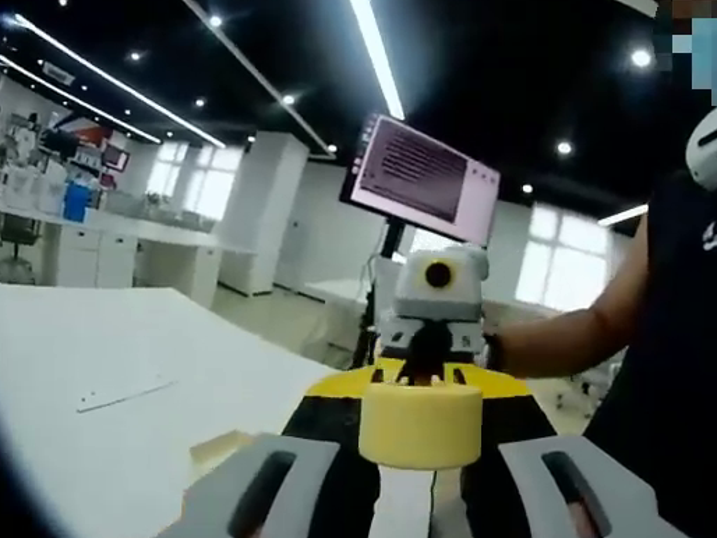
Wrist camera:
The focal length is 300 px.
Estimate depth: pixel 615,80. (Unit: metres)
1.36 m.
How much distance separates the camera from pixel 258,325 (metres)?
3.24 m.
So how far away from us is pixel 207,163 in this picture (metres)?
5.27 m.
